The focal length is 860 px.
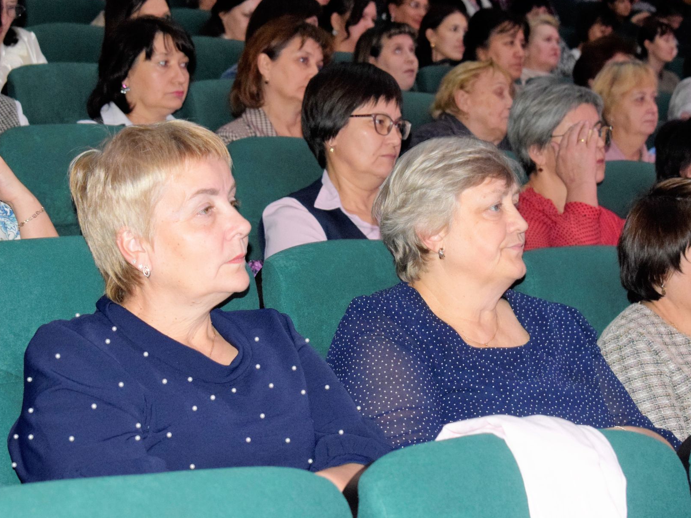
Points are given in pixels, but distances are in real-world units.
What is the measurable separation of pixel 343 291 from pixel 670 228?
852 mm

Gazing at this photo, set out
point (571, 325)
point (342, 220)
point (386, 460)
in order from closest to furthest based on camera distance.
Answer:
point (386, 460) < point (571, 325) < point (342, 220)

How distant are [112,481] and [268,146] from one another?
185 centimetres

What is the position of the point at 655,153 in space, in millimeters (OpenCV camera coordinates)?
(1200, -407, 3317)

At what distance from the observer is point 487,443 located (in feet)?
3.56

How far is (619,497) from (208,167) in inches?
33.3

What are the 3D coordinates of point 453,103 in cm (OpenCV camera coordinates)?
(43, -62, 342)

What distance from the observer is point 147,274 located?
1487 millimetres

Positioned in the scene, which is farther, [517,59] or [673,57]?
[673,57]

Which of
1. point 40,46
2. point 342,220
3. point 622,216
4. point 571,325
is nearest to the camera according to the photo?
point 571,325

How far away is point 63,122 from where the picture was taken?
315 cm

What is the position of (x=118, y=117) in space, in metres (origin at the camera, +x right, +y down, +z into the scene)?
(-0.78, -0.49, 2.99)

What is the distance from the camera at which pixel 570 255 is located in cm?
216

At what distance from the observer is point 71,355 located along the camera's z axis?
132cm

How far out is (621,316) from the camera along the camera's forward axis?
2076mm

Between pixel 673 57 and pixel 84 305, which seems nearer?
pixel 84 305

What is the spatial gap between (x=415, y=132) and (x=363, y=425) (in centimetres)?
183

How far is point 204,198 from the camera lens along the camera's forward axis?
1.48m

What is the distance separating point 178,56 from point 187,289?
1780 millimetres

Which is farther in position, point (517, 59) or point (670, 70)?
point (670, 70)

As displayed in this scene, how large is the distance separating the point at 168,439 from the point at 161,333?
0.19 meters

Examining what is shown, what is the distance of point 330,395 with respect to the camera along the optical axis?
1.53m

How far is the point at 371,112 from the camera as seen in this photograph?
8.40 ft
